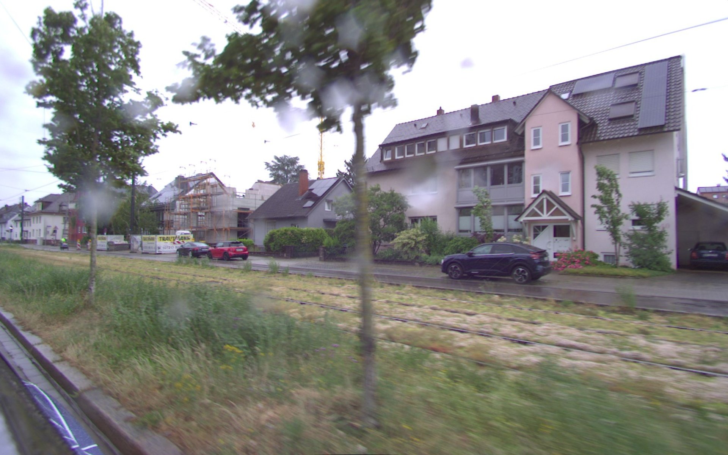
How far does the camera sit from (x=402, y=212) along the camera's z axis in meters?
27.0

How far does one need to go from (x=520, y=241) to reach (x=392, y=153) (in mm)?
13370

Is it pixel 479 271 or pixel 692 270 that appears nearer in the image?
pixel 479 271

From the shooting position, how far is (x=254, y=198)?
54.3 meters

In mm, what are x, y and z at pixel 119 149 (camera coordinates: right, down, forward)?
(-4825, -1502, 7636)

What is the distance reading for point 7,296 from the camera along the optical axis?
348 inches

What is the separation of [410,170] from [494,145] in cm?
629

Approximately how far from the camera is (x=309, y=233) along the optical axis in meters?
32.3

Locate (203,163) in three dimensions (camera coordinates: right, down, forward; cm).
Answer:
(-1906, -744, 4649)

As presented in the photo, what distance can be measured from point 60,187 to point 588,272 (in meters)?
18.6

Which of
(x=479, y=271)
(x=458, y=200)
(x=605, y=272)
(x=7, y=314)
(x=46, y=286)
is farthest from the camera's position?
(x=458, y=200)

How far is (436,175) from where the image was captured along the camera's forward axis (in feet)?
88.4

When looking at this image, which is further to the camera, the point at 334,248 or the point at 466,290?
the point at 334,248

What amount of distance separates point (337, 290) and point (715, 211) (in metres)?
21.6

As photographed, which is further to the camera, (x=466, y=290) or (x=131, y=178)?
(x=466, y=290)

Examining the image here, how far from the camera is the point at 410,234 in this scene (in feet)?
77.7

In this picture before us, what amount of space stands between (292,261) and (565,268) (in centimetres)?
1873

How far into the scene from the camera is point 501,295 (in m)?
10.1

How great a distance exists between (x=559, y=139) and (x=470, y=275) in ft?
36.0

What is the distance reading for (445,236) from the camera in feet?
86.0

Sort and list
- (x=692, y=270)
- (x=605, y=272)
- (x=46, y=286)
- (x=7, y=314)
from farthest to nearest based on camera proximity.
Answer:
(x=692, y=270), (x=605, y=272), (x=46, y=286), (x=7, y=314)

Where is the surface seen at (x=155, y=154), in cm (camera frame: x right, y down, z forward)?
(-425, -146, 791)

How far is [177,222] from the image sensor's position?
54.4 meters
